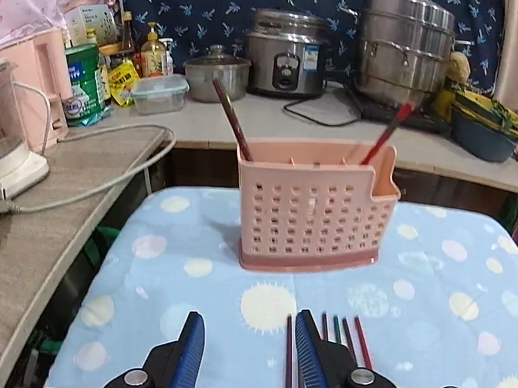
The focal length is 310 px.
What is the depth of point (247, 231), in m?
0.343
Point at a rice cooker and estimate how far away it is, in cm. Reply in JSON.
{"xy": [285, 44], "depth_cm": 69.9}
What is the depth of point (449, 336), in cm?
29.2
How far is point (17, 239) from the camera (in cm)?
31.5
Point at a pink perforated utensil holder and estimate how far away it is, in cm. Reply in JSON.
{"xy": [316, 210], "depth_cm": 31.9}
